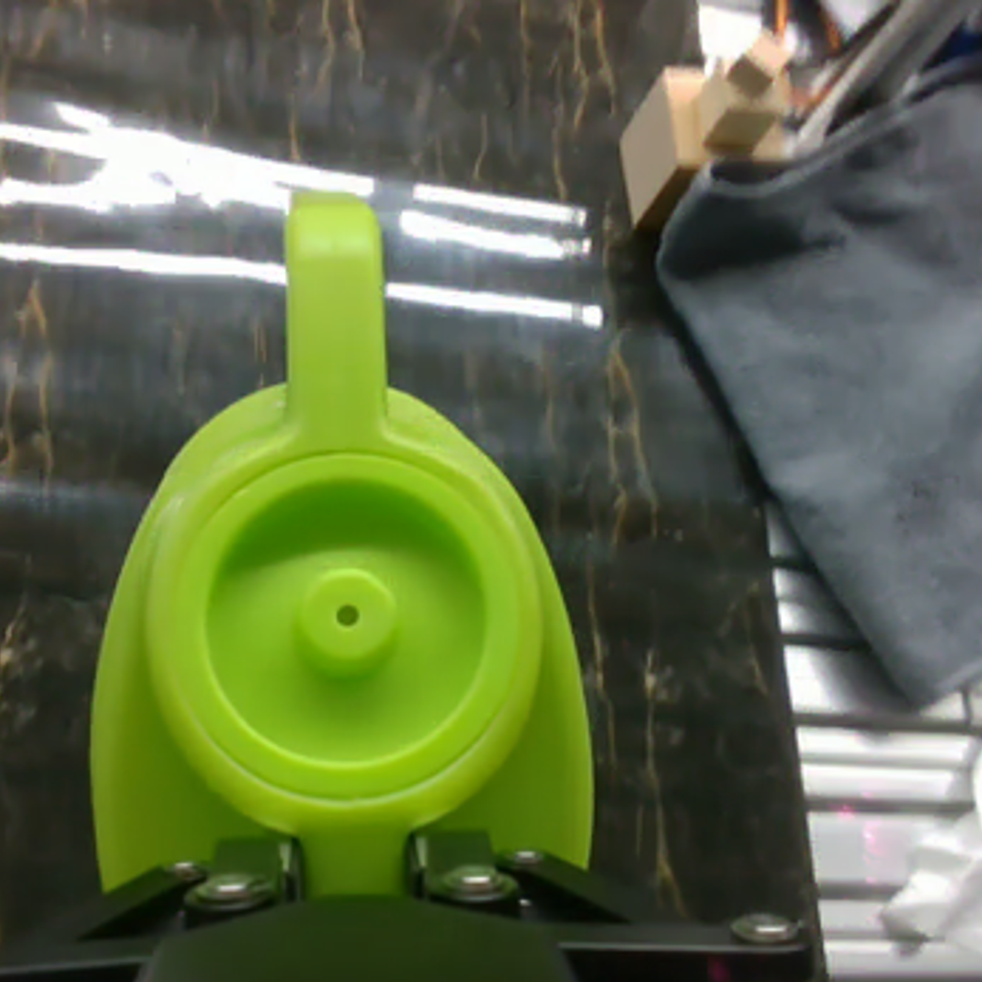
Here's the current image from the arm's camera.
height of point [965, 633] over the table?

17 mm

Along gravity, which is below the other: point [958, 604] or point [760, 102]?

Point [958, 604]

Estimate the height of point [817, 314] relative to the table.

16 mm

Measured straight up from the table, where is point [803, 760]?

0 mm

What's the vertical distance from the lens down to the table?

555 mm

